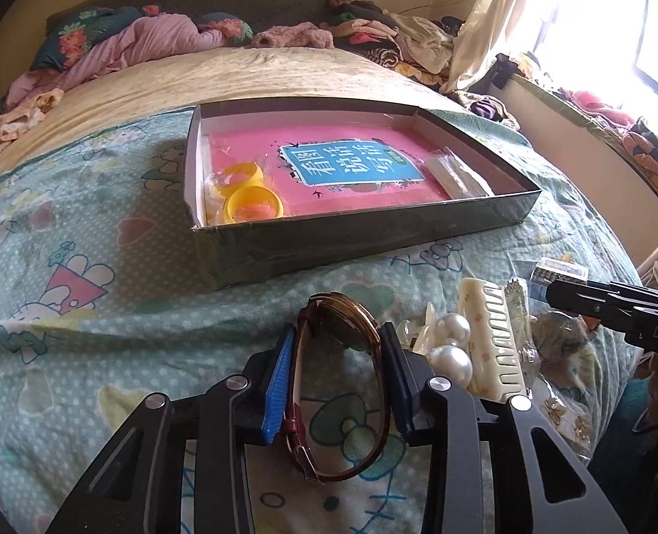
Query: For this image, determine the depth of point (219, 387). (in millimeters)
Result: 74 mm
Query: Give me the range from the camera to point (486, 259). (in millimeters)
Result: 189 mm
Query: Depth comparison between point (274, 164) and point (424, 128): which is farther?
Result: point (424, 128)
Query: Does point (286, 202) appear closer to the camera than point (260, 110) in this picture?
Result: yes
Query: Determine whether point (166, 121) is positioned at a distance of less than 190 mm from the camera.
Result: no
